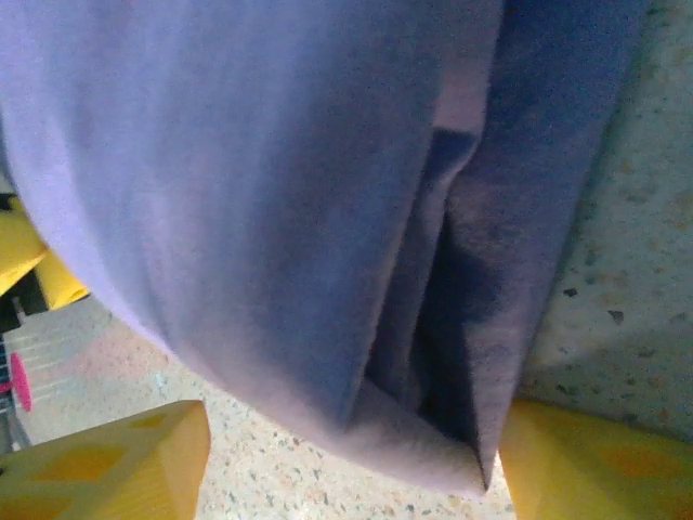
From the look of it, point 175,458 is 3.1 inches from the camera.
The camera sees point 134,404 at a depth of 10.0 inches.
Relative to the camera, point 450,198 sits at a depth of 3.1 inches.
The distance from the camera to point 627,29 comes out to 2.6 inches.
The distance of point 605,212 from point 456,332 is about 1.4 inches.
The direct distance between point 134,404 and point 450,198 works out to 9.8 inches.
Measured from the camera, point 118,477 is 2.4 inches away.
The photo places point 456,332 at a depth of 3.3 inches.
